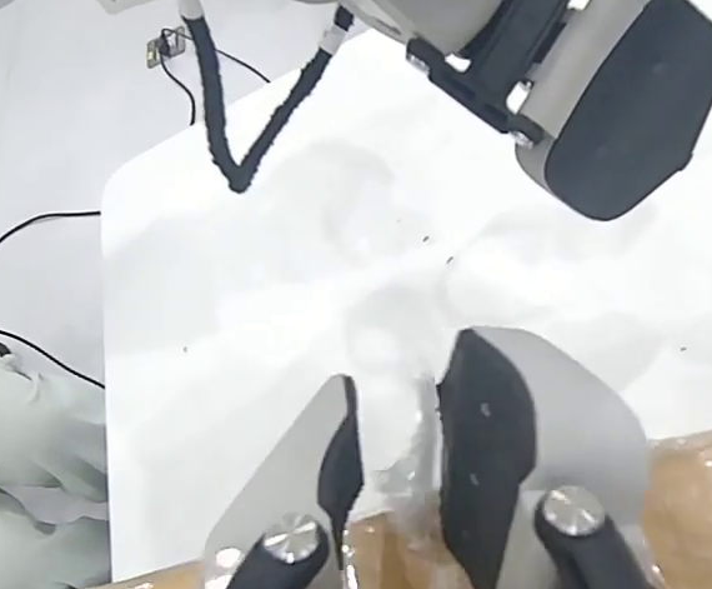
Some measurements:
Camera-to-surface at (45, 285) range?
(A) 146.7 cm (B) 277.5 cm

A

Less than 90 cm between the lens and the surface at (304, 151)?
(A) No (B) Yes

B

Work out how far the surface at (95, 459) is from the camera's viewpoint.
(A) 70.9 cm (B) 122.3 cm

A

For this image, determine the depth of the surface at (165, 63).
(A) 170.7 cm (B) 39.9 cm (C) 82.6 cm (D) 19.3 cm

A

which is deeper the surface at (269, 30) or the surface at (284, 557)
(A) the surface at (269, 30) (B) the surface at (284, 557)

A

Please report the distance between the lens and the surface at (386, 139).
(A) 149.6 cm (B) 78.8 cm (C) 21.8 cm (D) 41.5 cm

D

